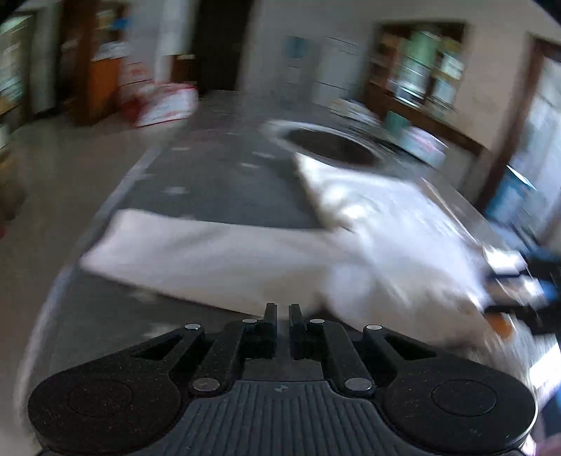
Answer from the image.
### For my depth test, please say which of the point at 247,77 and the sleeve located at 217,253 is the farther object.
point at 247,77

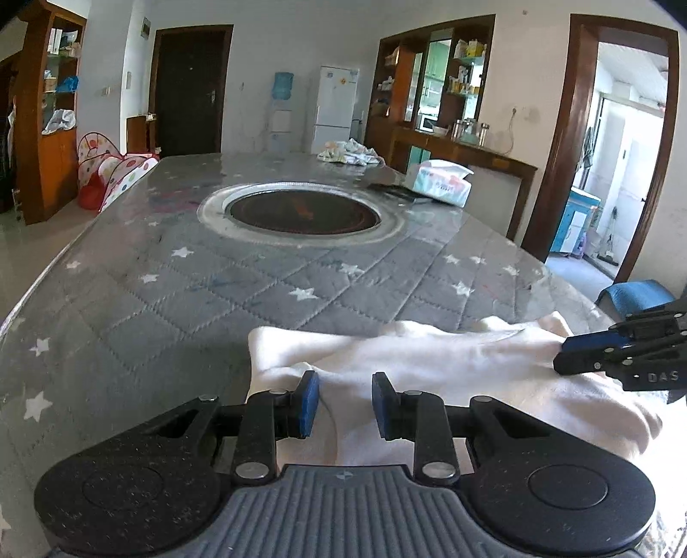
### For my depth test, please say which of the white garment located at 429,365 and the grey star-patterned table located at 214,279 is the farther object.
grey star-patterned table

